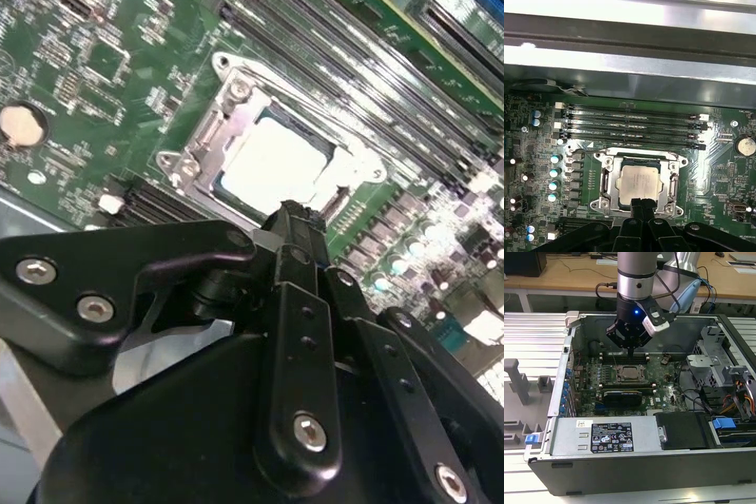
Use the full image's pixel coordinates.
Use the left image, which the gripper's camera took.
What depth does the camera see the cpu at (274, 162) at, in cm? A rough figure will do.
about 21 centimetres
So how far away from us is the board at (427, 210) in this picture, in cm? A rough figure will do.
about 23 centimetres
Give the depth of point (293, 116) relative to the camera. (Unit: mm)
about 199 millimetres
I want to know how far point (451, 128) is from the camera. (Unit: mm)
about 200 millimetres
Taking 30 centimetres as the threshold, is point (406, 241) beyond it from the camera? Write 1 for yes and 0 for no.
0
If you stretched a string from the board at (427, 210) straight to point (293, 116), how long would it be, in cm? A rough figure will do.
about 9 centimetres
